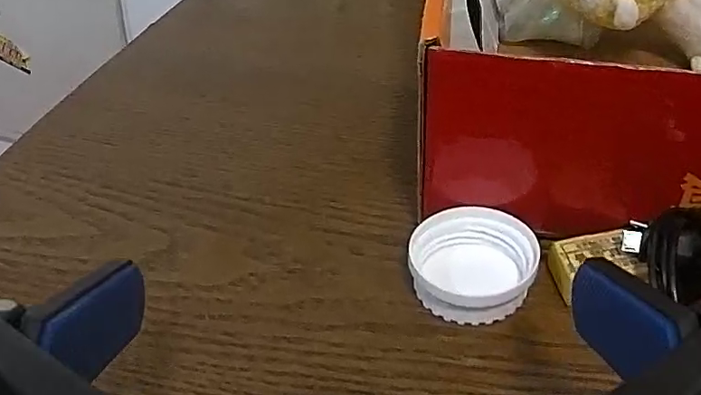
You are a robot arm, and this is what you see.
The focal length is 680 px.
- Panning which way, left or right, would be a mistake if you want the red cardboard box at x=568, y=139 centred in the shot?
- left
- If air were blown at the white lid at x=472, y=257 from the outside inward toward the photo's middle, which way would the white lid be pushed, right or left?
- left
